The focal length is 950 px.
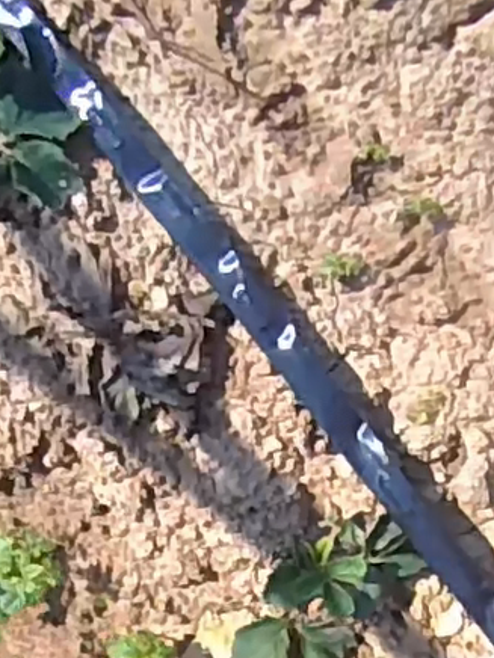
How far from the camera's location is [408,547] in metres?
0.622

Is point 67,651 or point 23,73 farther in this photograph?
point 67,651

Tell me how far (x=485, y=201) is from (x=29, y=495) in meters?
0.391

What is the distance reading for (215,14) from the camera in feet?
2.272

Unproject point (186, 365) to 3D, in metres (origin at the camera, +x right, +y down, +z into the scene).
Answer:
(-0.040, 0.025, 0.627)

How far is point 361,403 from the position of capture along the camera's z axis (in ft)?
2.134

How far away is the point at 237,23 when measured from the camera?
2.297ft

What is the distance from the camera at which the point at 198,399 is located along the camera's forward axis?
64.5 cm

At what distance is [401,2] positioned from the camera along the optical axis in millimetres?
711

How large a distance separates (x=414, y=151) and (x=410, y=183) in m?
0.026

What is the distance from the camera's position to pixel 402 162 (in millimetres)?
700

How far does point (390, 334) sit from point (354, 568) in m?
0.171

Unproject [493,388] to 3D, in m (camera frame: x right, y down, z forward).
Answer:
(0.168, 0.043, 0.666)

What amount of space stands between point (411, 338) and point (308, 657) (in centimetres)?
23.1

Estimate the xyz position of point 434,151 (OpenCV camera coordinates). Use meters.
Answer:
(0.128, -0.118, 0.699)

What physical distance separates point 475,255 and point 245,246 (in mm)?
162

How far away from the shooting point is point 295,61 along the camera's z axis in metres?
0.704

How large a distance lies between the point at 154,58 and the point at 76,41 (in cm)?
5.3

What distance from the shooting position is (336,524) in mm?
622

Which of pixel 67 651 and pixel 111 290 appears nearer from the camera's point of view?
pixel 111 290
